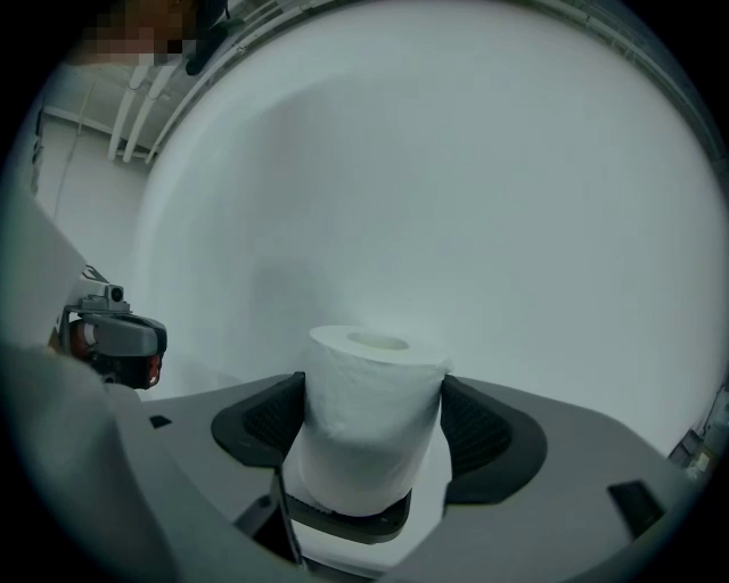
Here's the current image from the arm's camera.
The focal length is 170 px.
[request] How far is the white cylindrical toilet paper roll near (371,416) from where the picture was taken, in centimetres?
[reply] 6.1 centimetres.
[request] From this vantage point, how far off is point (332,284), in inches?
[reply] 6.3 inches.
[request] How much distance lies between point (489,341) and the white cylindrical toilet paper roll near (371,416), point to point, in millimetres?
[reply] 118 millimetres.
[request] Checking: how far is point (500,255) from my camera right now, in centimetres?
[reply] 12.0 centimetres.
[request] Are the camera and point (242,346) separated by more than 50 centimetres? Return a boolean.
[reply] False
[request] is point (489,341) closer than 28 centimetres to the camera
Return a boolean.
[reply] True
